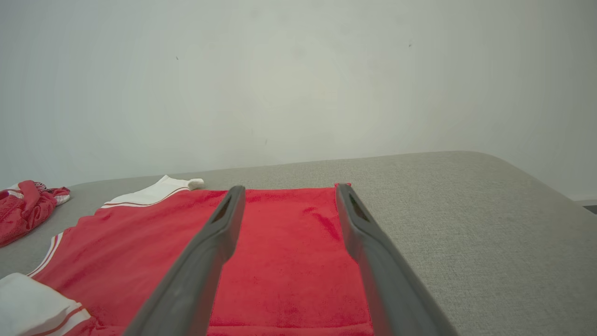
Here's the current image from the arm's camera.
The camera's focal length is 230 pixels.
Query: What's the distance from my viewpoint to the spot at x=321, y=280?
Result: about 21.8 centimetres
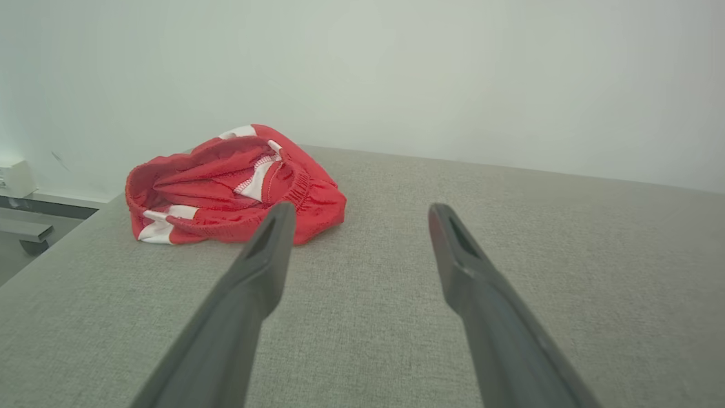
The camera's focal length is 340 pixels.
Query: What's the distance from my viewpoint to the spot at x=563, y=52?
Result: about 56.4 centimetres
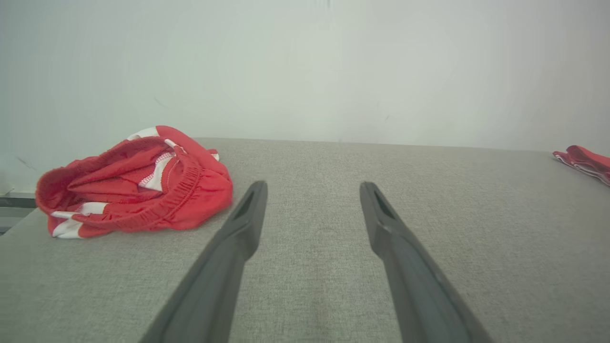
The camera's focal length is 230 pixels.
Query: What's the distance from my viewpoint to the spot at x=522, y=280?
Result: about 20.0 centimetres
